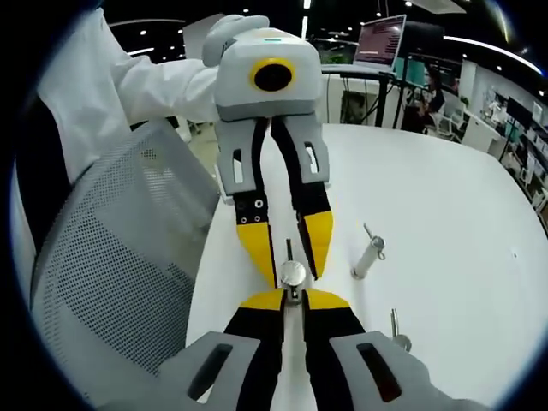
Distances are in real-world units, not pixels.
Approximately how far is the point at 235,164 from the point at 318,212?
0.067 m

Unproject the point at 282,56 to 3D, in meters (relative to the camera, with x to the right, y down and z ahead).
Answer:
(-0.002, -0.084, 0.073)

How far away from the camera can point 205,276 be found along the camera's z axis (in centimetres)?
18.6

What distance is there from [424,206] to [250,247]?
0.284m

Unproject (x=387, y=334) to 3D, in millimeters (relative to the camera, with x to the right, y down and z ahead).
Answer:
(102, 125, 127)

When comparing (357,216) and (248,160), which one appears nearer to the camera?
(248,160)

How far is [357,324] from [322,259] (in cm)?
6.0

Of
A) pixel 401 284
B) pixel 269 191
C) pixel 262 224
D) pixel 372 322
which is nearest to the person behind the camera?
pixel 262 224

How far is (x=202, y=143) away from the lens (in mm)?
2482

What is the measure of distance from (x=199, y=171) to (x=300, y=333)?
26.4cm

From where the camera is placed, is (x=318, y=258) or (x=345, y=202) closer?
(x=318, y=258)

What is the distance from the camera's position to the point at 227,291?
0.573ft

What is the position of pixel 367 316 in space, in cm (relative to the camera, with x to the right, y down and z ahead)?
(8.3, 10.7, 14.6)

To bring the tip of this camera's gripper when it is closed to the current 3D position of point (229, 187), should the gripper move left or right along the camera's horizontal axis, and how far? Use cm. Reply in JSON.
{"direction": "left", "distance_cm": 4.2}

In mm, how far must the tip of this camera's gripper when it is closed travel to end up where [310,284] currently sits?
59

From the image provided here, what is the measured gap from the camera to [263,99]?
0.103 meters

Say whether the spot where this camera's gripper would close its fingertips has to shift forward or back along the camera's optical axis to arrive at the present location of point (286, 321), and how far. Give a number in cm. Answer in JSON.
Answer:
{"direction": "forward", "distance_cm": 2.6}

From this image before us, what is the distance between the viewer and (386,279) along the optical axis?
0.558ft

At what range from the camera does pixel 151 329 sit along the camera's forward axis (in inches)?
5.32

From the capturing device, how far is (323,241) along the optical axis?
4.72 inches

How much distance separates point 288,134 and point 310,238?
0.257ft

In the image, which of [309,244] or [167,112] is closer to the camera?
[309,244]

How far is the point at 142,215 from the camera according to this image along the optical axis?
0.589ft

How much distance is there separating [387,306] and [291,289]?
11.5 cm

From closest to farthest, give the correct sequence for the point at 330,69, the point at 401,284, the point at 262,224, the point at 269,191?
the point at 262,224
the point at 401,284
the point at 269,191
the point at 330,69

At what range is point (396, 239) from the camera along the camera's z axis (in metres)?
0.204

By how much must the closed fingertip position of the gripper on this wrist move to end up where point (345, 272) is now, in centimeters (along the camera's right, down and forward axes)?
(6.2, 0.8, 5.7)
